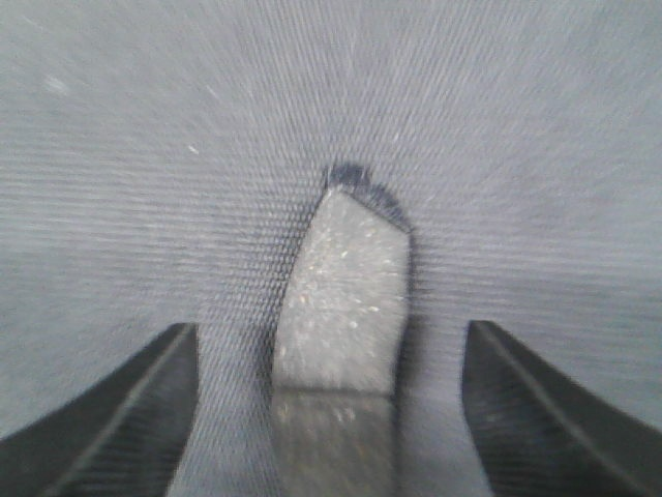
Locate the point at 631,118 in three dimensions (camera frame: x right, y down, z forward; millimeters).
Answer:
(86, -32, 146)

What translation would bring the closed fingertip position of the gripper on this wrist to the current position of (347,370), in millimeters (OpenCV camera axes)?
(6, 13, 40)

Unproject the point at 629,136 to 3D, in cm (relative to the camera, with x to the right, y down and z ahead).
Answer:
(8.6, -2.7, 14.7)

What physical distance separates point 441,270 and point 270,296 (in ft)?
0.177

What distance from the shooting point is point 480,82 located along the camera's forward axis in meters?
0.150

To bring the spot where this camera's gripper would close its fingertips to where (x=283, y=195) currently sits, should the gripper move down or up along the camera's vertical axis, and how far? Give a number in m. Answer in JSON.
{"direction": "up", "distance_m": 0.042}

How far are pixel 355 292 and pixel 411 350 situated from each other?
25 mm

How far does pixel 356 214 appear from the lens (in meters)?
0.157

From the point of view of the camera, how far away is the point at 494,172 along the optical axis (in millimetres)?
152

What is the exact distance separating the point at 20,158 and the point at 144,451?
122 mm

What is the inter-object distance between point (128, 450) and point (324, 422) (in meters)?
0.084

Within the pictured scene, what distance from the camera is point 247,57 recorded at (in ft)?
0.516

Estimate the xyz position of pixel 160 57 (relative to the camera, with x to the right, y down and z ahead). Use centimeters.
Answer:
(-5.2, -5.4, 16.0)

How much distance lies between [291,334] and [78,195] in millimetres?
83

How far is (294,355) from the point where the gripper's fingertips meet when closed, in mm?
44

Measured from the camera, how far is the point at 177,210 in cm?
16.4

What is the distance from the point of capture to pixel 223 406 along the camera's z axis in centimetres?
16.8

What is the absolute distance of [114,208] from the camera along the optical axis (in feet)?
0.545

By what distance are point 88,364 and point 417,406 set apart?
10.9 cm

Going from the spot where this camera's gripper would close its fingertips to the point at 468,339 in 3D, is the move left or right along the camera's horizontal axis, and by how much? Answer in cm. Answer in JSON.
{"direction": "right", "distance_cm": 3.1}

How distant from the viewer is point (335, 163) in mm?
157

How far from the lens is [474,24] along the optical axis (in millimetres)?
149
